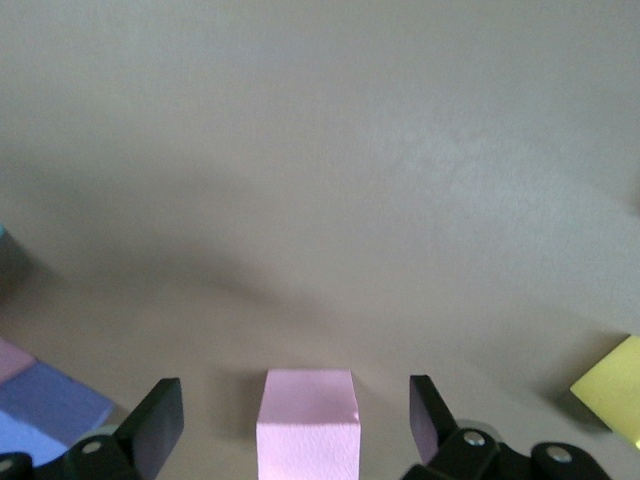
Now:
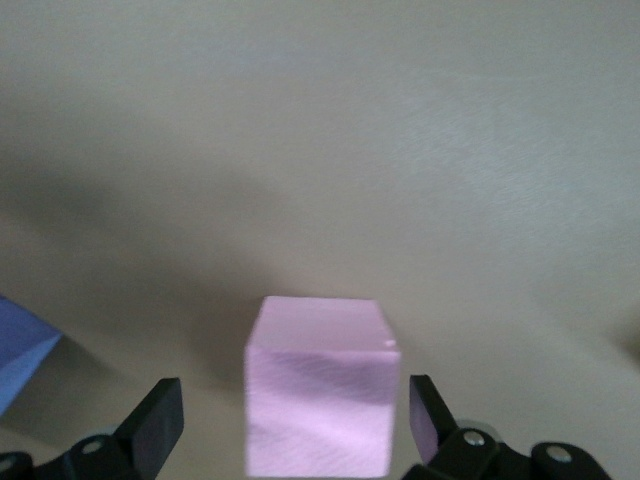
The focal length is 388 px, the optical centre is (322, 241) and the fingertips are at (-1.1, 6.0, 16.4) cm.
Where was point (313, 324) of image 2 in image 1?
[303, 399]
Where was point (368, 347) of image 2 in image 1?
[343, 420]
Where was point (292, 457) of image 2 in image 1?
out of view
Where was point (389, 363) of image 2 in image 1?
[356, 434]
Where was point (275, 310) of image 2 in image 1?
[276, 385]
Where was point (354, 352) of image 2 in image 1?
[333, 426]
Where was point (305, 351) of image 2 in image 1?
[298, 427]
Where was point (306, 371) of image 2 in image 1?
[299, 445]
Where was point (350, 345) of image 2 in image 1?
[329, 420]
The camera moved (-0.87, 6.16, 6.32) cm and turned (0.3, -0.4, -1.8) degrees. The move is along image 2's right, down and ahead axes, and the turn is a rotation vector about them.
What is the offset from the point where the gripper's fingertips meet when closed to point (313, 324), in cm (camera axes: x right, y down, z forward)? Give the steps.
Same point in image 1: (303, 399)
Lens distortion: small
With the camera's turn undone = (303, 399) rotated by (-0.3, 0.4, 1.8) degrees = (301, 401)
Disparity in y = 401 - 324 = 77 px
Pixels from centre = 401 - 241 = 160 px
Depth = (focal length · move down - pixels from centre · move ahead) / disparity = (388 · 6.16 - 160 · 6.32) / 77 = (2390.08 - 1011.2) / 77 = 1378.88 / 77 = 17.9 cm
Right of the camera = (x - centre x) · depth / focal length = (313 - 322) · 17.9 / 388 = -0.4 cm
Down from the camera = (y - centre y) · depth / focal length = (324 - 241) · 17.9 / 388 = 3.8 cm
From the fingertips = (right, down, depth) - fingertips = (-0.4, 3.8, 17.9) - (-1.1, 6.0, 16.4) = (0.7, -2.2, 1.5) cm
Between the fingers? no
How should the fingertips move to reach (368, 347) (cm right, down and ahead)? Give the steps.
Same point in image 1: (343, 420)
Lens distortion: small
With the camera's turn undone = (343, 420) rotated by (-0.3, 0.4, 1.8) degrees = (340, 423)
Disparity in y = 423 - 347 = 76 px
Pixels from centre = 423 - 241 = 182 px
Depth = (focal length · move down - pixels from centre · move ahead) / disparity = (388 · 6.16 - 182 · 6.32) / 76 = (2390.08 - 1150.24) / 76 = 1239.84 / 76 = 16.3 cm
Right of the camera = (x - centre x) · depth / focal length = (368 - 322) · 16.3 / 388 = 1.9 cm
Down from the camera = (y - centre y) · depth / focal length = (347 - 241) · 16.3 / 388 = 4.5 cm
From the fingertips = (right, down, depth) - fingertips = (1.9, 4.5, 16.3) - (-1.1, 6.0, 16.4) = (3.0, -1.5, -0.1) cm
Between the fingers? maybe
